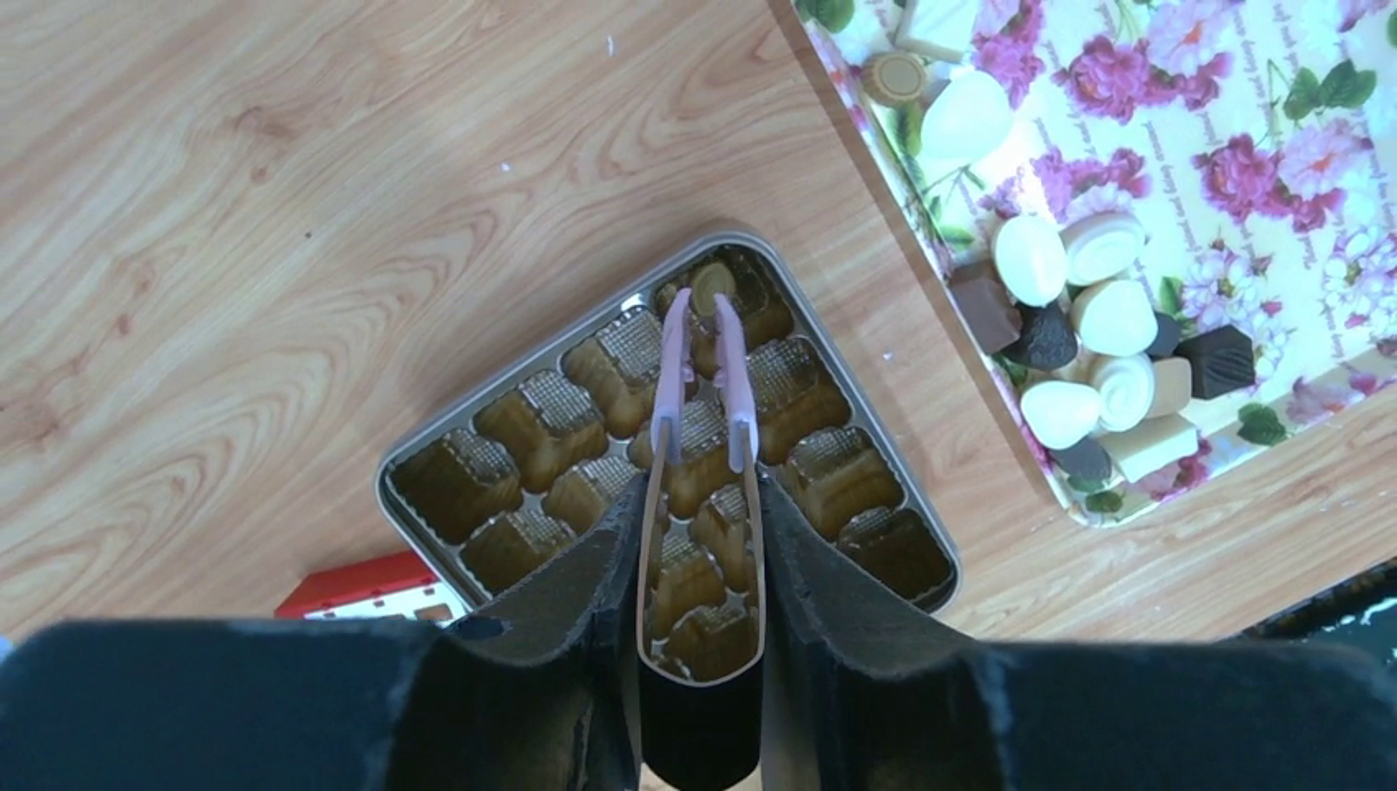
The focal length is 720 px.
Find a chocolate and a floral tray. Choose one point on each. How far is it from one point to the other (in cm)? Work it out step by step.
Chocolate: at (1219, 358), depth: about 30.6 cm
Floral tray: at (1205, 107), depth: about 28.5 cm
Offset in the image plane: about 10.2 cm
Depth offset = 30.6 - 28.5 = 2.1 cm
Distance = sqrt(offset in the image plane^2 + depth offset^2) = sqrt(10.2^2 + 2.1^2) = 10.4 cm
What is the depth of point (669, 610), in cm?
32.1
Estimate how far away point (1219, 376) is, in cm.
30.8
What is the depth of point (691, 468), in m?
0.328
